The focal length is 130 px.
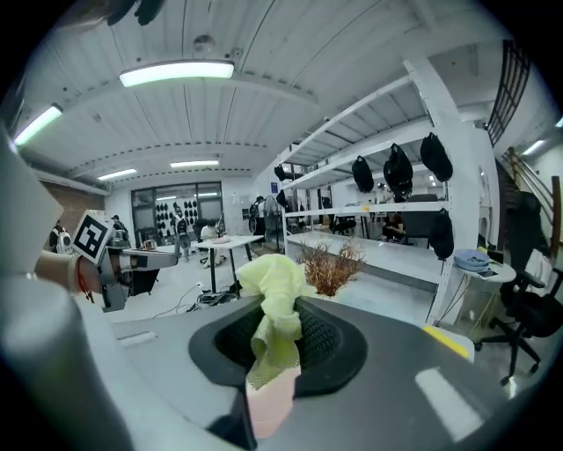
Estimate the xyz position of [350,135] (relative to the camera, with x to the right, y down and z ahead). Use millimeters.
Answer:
(804, -1053, 1218)

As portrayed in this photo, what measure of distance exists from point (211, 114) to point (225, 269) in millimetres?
2969

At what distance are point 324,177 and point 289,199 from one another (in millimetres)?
4227

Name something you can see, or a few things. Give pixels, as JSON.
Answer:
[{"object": "pale yellow-green cloth", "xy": [274, 304]}]

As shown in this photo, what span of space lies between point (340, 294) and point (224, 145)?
142.95 inches

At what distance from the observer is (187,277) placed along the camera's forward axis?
2206mm

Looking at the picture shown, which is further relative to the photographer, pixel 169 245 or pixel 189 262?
pixel 169 245

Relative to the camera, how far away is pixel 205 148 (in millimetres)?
2611

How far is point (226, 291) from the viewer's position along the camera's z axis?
63.78 inches

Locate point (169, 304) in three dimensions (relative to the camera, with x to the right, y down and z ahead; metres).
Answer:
(-1.517, 1.050, 1.348)

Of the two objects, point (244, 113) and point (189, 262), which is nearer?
point (244, 113)

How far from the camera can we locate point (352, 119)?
3.086 ft

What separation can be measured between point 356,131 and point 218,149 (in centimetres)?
295.5

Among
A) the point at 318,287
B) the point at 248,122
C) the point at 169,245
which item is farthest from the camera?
the point at 169,245

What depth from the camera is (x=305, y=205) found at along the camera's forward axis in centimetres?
624.5

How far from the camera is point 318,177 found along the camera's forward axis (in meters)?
1.510

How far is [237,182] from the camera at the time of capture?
4337mm

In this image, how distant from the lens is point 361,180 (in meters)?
0.847
